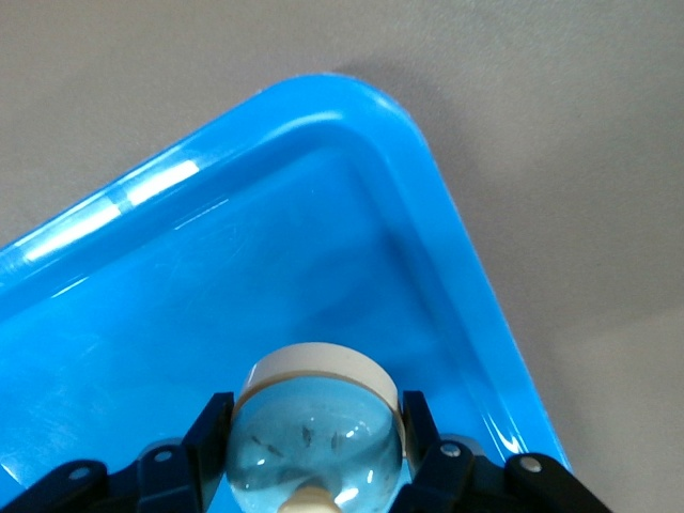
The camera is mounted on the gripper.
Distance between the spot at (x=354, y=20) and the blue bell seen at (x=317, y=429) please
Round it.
~14 centimetres
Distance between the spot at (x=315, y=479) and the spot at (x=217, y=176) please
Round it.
~10 centimetres
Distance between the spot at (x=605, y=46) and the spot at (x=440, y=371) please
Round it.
~14 centimetres
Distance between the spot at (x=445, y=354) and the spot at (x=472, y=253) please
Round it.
~6 centimetres
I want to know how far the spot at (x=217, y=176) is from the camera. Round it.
~15 centimetres
